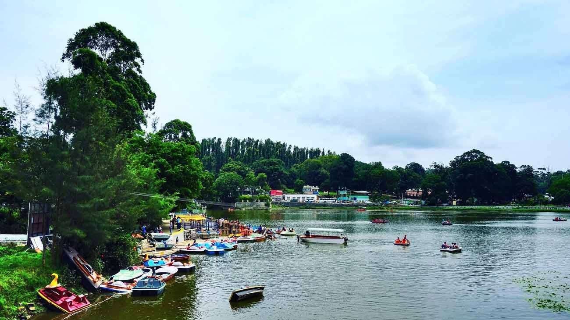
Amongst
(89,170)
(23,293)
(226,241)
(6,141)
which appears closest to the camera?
(23,293)

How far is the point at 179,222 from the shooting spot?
74.1 metres

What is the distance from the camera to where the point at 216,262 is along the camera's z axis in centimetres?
4447

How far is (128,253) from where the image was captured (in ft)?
118

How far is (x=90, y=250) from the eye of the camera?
3234 cm

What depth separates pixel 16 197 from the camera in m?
34.4

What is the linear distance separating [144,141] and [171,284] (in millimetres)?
32193

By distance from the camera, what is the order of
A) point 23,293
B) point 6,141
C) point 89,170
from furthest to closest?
point 6,141 > point 89,170 > point 23,293

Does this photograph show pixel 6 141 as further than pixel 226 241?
No

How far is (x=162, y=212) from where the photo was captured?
52094 millimetres

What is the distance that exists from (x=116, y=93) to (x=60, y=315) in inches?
1518

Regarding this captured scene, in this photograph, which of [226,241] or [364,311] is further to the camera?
[226,241]

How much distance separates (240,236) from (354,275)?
1097 inches

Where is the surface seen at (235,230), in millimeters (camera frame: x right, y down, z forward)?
(-8578, 12130, 70000)

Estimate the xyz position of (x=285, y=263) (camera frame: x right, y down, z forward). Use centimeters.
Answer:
(2, 1162, 4550)

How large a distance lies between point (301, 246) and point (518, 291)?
31687 millimetres

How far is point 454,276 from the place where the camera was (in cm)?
4000

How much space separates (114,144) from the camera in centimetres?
3194

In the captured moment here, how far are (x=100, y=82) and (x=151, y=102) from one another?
103ft

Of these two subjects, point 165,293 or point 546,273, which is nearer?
point 165,293

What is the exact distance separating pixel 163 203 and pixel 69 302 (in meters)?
29.3

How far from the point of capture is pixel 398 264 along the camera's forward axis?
46.3 meters

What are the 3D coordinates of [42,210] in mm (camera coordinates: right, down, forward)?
(-18506, 3862, 30969)
